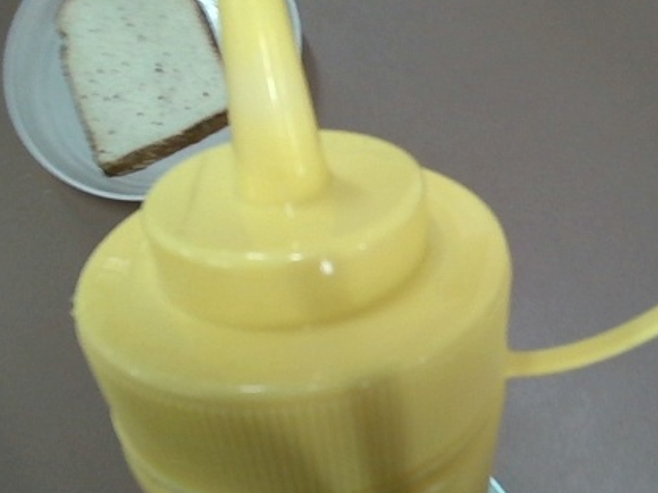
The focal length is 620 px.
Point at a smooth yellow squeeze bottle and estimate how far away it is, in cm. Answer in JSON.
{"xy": [292, 319], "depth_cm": 6.9}
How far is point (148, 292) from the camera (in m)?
0.074
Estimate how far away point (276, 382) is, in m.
0.064
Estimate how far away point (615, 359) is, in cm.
37.3
